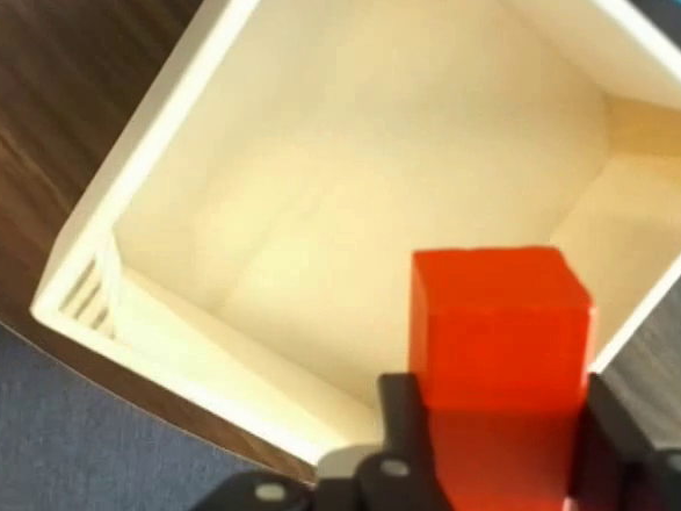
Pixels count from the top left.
> Report the depth value at the orange-red rectangular block. [centimeters] Round it. Leave out the unit. It may not be in the frame, in which case answer "absent".
14
> Find the depth of point (611, 332). [centimeters] Round it. Leave out the unit.
23
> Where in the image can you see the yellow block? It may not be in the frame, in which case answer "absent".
absent
> Could you estimate how far point (169, 31) is from the camera? [centimeters] Round it. Leave out the unit.
23
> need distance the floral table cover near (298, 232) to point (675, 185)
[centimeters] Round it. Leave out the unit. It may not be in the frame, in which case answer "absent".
absent
